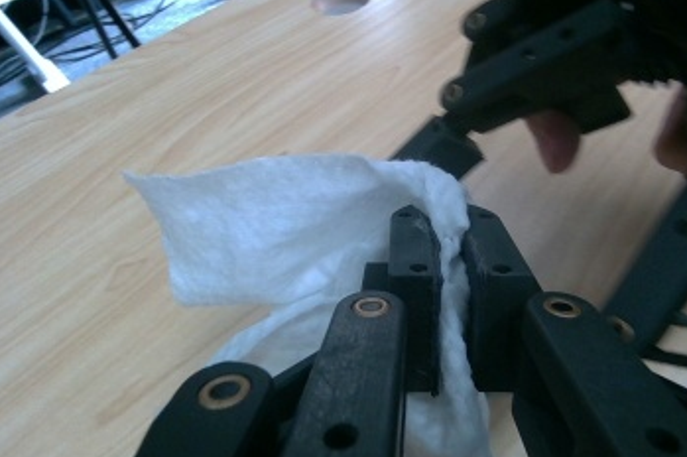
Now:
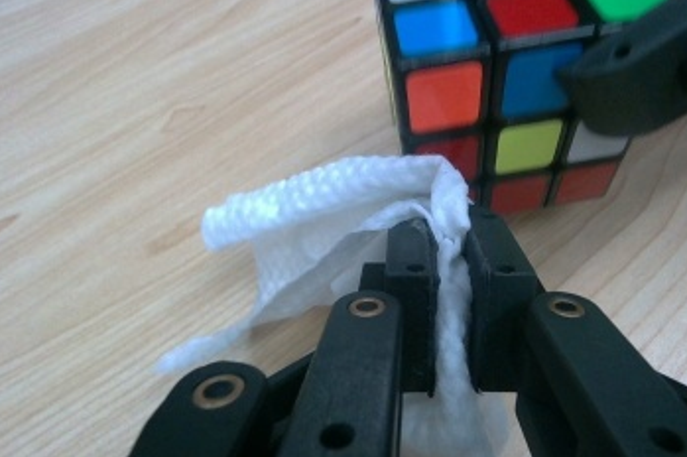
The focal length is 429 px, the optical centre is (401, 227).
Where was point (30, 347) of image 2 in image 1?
out of view
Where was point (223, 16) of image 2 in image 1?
[160, 159]
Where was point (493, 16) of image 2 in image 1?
moved
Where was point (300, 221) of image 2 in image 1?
hidden
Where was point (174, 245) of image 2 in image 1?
[121, 413]
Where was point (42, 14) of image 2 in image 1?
out of view
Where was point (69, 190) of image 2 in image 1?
[18, 364]
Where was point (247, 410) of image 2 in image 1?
on the gripper
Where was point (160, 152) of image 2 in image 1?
[105, 313]
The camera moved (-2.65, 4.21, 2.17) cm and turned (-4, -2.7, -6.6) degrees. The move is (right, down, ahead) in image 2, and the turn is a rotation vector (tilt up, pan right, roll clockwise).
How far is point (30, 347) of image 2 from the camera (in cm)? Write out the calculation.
Same point in image 1: out of view, so can't triangulate
Depth ≈ 13.8 cm
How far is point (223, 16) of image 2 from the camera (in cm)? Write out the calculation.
Same point in image 1: (160, 159)
Lens distortion: small
Without the rotation = (160, 159) rotated by (4, 2.7, 6.6) degrees = (193, 104)
Parallax in y = 104 − 16 = 88 px
Pixels from centre = 104 − 227 = -123 px
Depth = (focal length × move down − pixels from centre × move ahead) ÷ parallax = (429 × 4.21 − (-123) × 2.17) ÷ 88 = (1806.09 − (-266.91)) ÷ 88 = 2073 ÷ 88 = 23.6 cm
